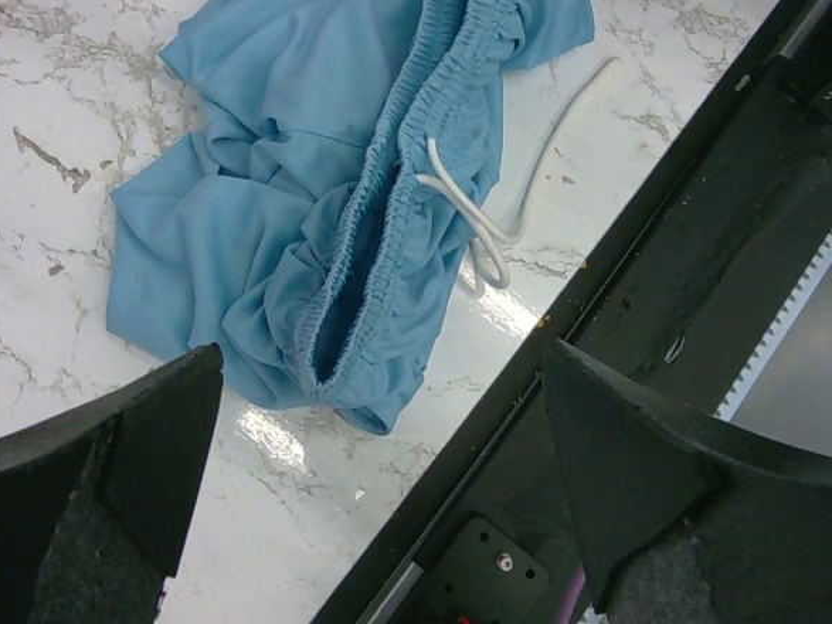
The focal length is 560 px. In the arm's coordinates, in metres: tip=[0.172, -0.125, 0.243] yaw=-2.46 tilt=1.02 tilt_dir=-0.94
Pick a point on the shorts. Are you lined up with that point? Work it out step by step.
Shorts: pixel (336, 199)
Spot straight below the gripper: (361, 360)
Gap right in the image ≈ -0.016 m
Gap up in the image ≈ 0.099 m
Image right, in the arm's axes = (cos(yaw), sin(yaw)) = (cos(-2.46), sin(-2.46)) = (-0.777, -0.630)
Image up, in the arm's axes = (-sin(yaw), cos(yaw)) = (0.630, -0.777)
Move = gap right * image right + gap up * image up = -0.016 * (-0.777, -0.630) + 0.099 * (0.630, -0.777) = (0.075, -0.067) m
Target = tip + move = (0.172, -0.125) + (0.075, -0.067) = (0.247, -0.192) m
Length of the move = sqrt(0.075^2 + (-0.067)^2) = 0.101 m
Lined up (within 0.02 m)? 0.101 >= 0.02, so no
